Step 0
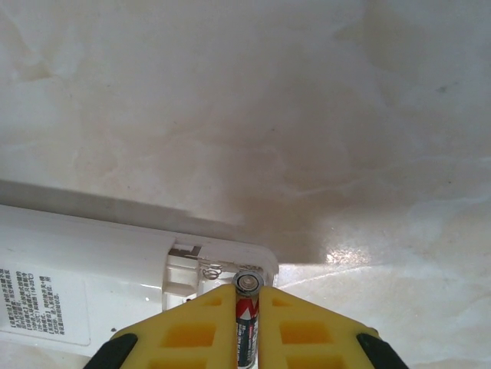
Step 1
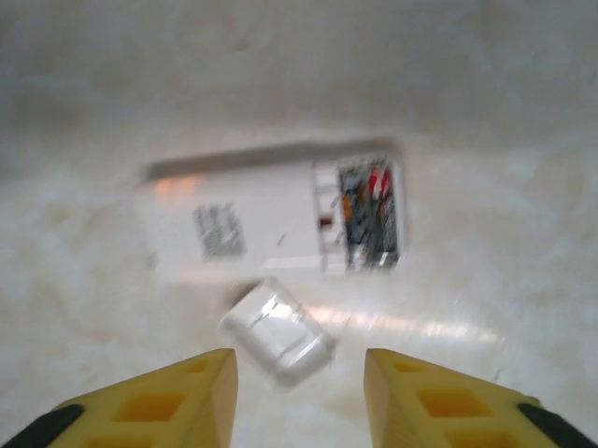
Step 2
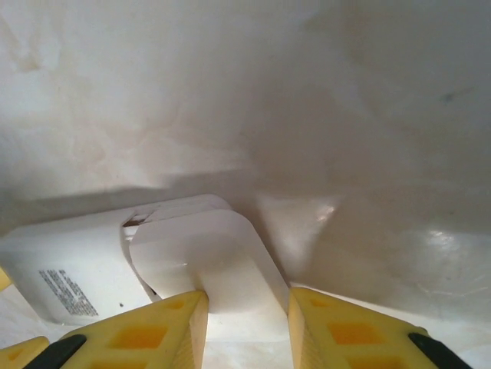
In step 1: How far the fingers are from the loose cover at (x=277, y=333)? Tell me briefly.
107 mm in a straight line.
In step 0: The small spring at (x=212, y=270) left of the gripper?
yes
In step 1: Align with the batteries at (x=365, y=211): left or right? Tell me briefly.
Hmm, right.
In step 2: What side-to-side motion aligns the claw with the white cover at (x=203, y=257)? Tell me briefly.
13 mm to the left, roughly.
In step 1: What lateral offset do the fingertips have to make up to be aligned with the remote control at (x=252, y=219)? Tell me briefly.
Looks like 21 mm to the left.
